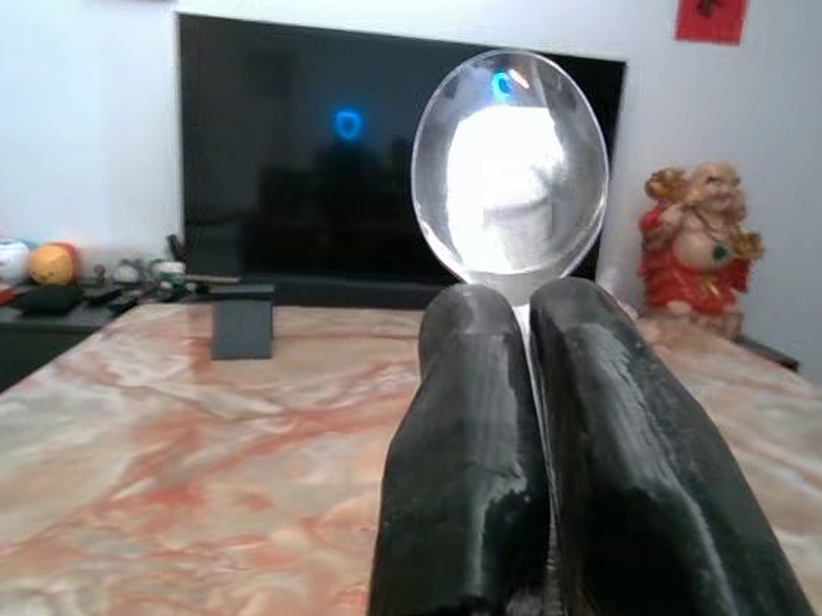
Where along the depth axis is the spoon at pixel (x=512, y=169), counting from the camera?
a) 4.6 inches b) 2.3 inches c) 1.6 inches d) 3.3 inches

a

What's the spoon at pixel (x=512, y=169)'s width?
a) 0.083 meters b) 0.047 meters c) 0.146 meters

b

